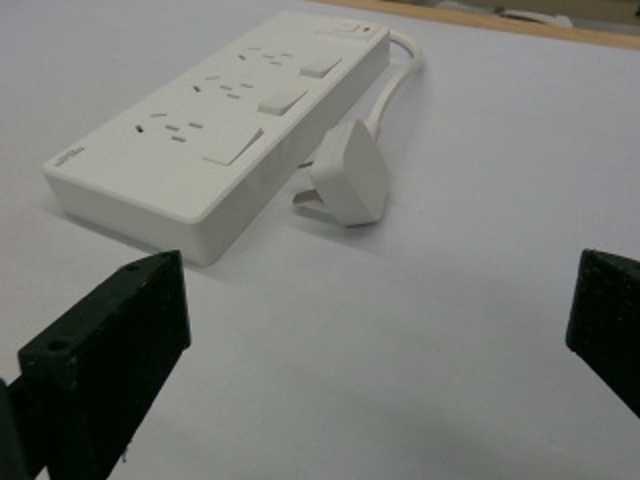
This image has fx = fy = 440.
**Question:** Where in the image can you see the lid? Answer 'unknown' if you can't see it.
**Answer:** unknown

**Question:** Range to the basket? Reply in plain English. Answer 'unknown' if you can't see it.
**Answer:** unknown

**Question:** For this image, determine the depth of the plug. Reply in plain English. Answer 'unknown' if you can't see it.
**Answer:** The plug sits 173 mm from the camera.

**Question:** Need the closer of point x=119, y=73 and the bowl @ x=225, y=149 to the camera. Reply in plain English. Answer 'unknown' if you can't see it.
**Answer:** unknown

